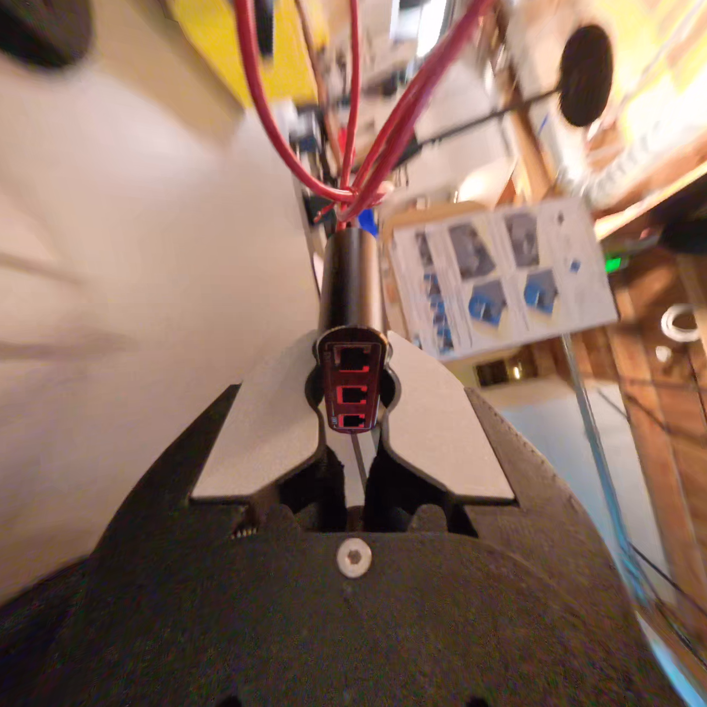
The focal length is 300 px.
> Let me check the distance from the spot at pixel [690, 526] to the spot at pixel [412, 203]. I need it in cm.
538.0 cm
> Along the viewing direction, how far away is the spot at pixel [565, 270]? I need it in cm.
Around 61.9 cm.
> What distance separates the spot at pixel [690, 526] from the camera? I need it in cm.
347.6 cm, roughly.
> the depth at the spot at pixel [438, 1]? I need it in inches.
About 24.1 in from the camera.
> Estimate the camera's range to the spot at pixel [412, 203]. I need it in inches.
177.6 in.
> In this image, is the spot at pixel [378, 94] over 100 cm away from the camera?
Yes.
